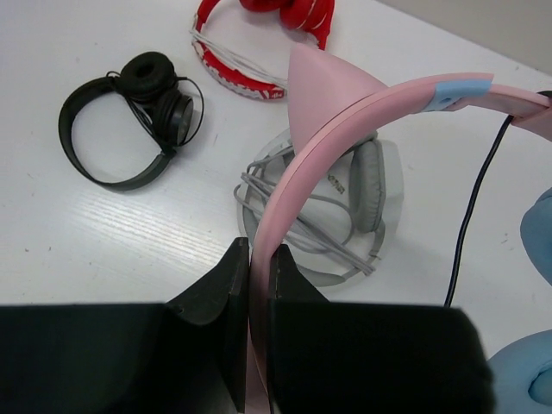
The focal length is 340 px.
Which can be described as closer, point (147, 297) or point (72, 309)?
point (72, 309)

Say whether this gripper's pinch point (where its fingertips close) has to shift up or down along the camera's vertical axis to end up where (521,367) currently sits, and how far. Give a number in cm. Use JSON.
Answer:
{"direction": "down", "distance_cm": 4.7}

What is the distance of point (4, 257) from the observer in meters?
0.398

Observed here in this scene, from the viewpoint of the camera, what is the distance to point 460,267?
0.465 m

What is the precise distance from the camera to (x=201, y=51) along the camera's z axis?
0.448 metres

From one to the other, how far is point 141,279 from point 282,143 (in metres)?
0.237

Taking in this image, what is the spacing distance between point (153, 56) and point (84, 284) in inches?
11.47

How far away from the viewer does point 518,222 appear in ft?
1.602

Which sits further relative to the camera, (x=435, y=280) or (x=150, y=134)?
(x=435, y=280)

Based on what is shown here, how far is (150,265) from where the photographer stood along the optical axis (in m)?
0.416

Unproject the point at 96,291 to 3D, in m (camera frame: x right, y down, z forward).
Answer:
(-0.216, 0.098, 0.403)

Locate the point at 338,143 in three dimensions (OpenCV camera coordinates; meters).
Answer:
(0.023, -0.024, 0.123)

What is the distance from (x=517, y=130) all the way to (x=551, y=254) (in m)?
0.451

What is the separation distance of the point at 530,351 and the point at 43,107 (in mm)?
539

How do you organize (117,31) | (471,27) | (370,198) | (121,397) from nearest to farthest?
(121,397), (370,198), (117,31), (471,27)

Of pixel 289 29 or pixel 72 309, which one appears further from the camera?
pixel 289 29

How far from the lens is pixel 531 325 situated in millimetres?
463

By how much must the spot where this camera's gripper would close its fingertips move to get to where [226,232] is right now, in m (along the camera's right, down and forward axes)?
(-0.057, 0.012, 0.285)

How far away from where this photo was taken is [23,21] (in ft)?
1.482

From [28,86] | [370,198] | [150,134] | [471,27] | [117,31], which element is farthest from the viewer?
[471,27]

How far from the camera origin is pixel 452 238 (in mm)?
472

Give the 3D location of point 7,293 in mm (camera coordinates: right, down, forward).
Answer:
(-314, 98, 391)

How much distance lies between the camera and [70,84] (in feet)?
1.459

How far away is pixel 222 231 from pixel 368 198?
0.610 feet

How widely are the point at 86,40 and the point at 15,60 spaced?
0.301 ft

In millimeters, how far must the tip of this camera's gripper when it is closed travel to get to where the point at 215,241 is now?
292

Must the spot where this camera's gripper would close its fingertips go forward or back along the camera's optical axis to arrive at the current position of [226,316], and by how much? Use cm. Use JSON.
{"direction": "back", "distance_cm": 8.0}
